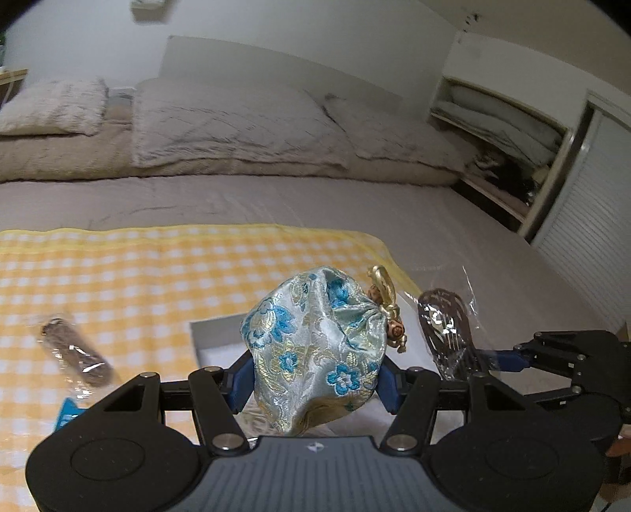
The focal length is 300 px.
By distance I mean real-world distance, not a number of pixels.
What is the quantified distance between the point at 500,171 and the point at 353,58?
0.972 metres

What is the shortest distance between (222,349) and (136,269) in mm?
198

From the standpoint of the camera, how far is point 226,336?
33.2 centimetres

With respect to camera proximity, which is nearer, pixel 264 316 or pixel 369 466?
pixel 369 466

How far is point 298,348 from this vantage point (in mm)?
121

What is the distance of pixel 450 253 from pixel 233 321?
26.14 inches

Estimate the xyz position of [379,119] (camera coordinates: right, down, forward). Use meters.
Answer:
(0.278, -0.713, 1.083)

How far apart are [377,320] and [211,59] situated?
115.4cm

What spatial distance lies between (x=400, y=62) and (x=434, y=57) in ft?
0.837

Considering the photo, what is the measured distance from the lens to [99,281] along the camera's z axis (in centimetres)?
35.2

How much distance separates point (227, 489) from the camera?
4.5 centimetres

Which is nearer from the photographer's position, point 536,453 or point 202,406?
point 536,453

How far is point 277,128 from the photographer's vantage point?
0.819 meters

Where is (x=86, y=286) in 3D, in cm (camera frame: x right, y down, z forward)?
(-33.3, -0.1, 33.5)

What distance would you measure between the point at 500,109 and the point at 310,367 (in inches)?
63.41

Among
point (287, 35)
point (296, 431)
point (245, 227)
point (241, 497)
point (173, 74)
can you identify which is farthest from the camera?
point (287, 35)

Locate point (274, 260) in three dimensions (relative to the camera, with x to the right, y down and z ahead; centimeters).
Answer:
(-7.0, -4.7, 51.0)

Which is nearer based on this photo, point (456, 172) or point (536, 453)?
point (536, 453)

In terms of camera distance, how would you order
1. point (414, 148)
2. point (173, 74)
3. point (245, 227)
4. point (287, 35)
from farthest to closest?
point (414, 148) → point (287, 35) → point (173, 74) → point (245, 227)

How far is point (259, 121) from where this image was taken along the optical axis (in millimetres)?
795

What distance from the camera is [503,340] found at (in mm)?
523

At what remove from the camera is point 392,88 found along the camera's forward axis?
47.75 inches

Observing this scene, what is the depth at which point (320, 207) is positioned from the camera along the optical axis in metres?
0.745
